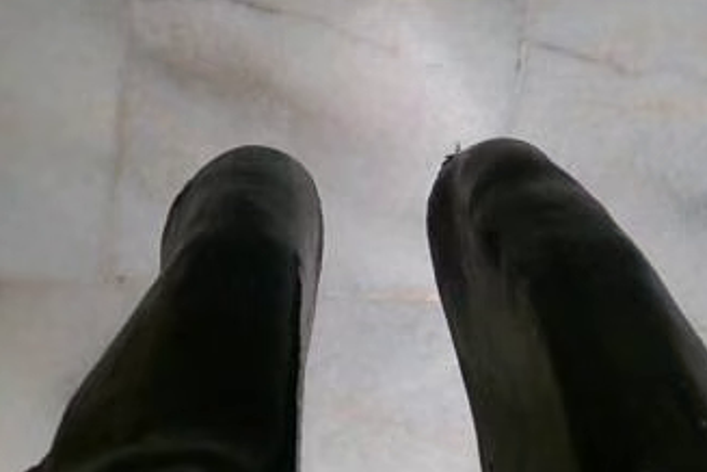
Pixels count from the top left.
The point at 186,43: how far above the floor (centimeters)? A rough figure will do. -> Its height is 0 cm.
